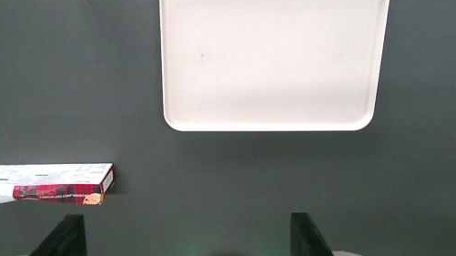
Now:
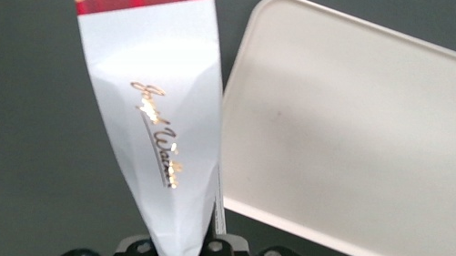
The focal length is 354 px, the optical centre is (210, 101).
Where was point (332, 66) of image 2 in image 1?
[224, 12]
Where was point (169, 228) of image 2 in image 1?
moved
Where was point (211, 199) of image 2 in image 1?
moved
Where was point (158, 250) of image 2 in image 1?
on the gripper
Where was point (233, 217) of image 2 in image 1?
[200, 135]
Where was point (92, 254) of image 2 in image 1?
on the gripper
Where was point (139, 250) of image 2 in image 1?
on the gripper
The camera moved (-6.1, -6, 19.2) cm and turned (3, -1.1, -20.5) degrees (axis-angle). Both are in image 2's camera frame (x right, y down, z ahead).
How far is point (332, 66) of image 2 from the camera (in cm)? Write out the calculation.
Same point in image 1: (224, 12)
Lens distortion: small
Without the rotation = (224, 12) rotated by (-3, 1.1, 20.5) degrees = (257, 43)
Disparity in x = 257 - 332 = -75 px
Pixels from centre = 257 - 210 = 47 px
Depth = (focal length * move right - pixels from centre * move ahead) / disparity = (354 * (-6.1) - 47 * 19.2) / (-75) = (-2159.4 - 902.4) / (-75) = -3061.8 / (-75) = 40.8 cm
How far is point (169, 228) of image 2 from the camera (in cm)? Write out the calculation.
Same point in image 1: it moved, so can't triangulate
Depth by eye: about 10.5 cm
